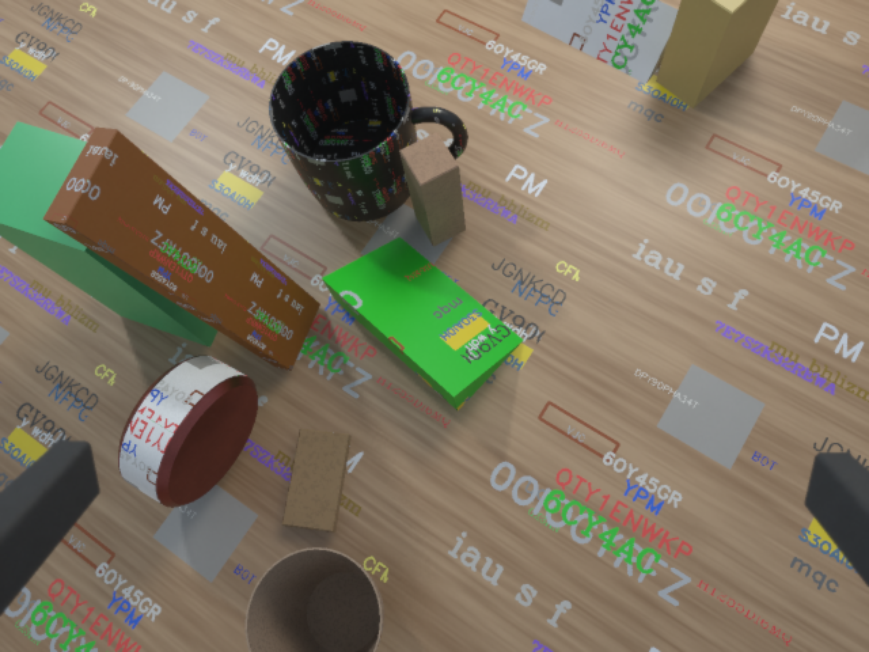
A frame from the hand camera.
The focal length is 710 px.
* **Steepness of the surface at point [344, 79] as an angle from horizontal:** 88°
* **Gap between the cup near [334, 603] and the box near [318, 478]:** 21mm
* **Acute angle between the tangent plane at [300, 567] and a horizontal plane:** 82°
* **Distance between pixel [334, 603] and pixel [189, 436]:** 131mm
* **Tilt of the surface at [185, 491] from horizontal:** 90°
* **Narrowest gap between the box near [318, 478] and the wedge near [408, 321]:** 57mm
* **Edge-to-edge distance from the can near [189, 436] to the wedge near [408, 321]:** 73mm
